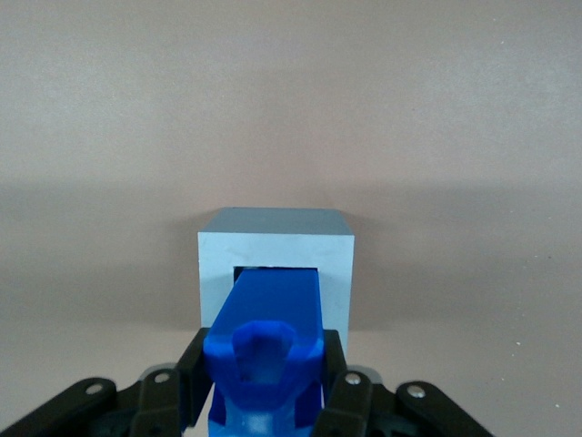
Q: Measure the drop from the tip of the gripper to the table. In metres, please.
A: 0.131 metres
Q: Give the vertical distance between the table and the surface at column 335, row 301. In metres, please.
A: 0.076 metres
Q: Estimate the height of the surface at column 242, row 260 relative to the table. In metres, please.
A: 0.076 metres
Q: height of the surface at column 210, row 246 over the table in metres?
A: 0.076 metres
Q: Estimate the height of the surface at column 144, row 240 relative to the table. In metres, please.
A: 0.000 metres
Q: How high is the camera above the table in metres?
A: 0.273 metres
